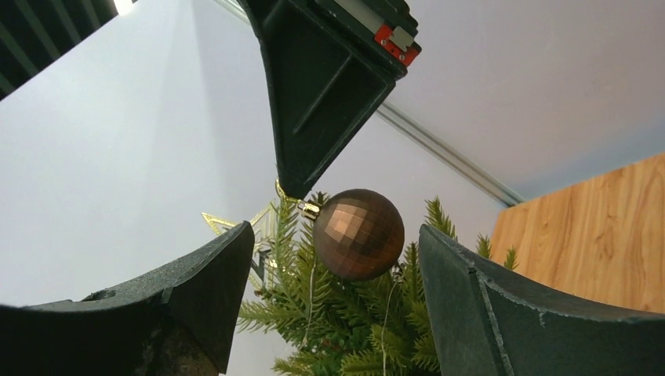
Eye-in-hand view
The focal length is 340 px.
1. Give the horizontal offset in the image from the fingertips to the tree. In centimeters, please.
right 1.1 cm
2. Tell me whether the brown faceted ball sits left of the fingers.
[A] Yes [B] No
B
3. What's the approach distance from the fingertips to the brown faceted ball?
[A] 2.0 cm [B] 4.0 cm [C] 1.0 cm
C
